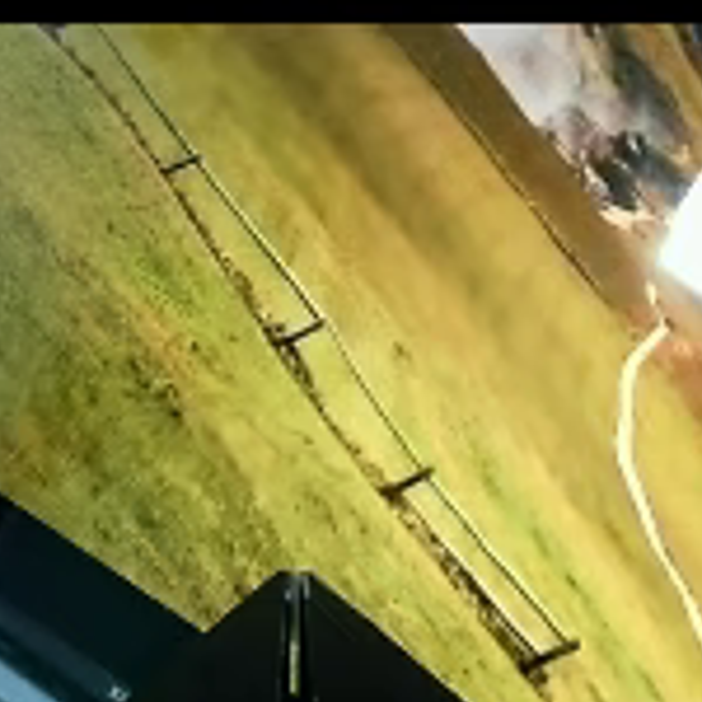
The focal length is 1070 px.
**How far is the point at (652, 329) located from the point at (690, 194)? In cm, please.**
approx. 6.3 centimetres

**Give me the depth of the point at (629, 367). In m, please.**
approx. 0.488 metres

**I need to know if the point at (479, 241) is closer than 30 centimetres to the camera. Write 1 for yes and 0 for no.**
0

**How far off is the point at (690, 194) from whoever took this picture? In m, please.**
approx. 0.501 metres

